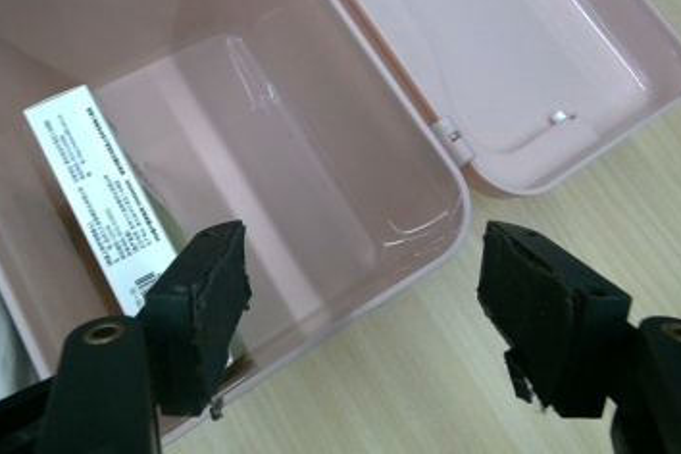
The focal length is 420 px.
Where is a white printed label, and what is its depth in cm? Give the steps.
Pixel: (97, 195)
Edge pixels: (73, 215), (138, 181)
Span in the image = √((138 - 73)² + (215 - 181)²) = 73 px
Actual span ≈ 2.9 cm
Distance from the camera = focal length · actual span / span in the image = 420 · 2.9 / 73 = 16.7 cm
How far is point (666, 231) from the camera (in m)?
0.306
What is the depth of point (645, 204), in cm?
31.0
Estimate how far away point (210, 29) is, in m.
0.288
